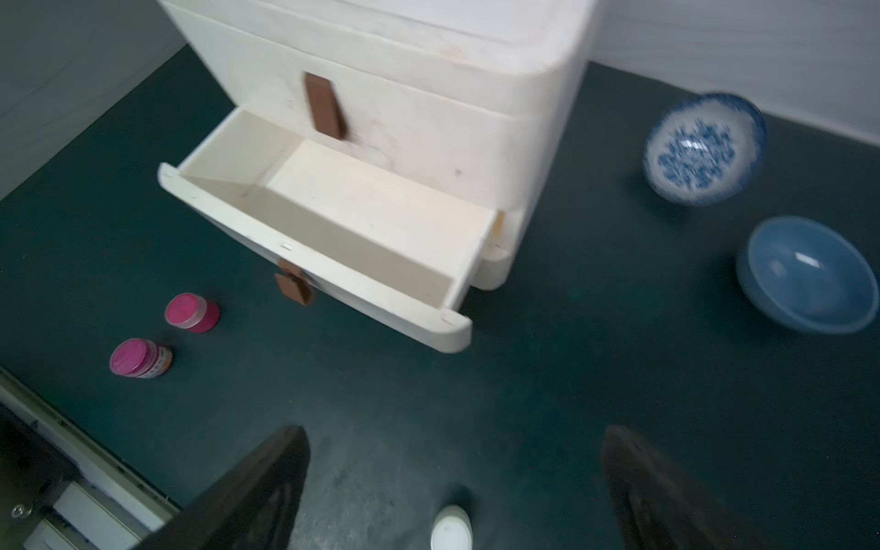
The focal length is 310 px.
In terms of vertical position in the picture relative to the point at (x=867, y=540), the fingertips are further up.
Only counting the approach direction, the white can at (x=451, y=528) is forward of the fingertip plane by 76 millimeters.
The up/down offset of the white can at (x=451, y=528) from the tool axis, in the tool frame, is 202 millimeters down.
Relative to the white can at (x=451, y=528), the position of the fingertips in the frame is higher.
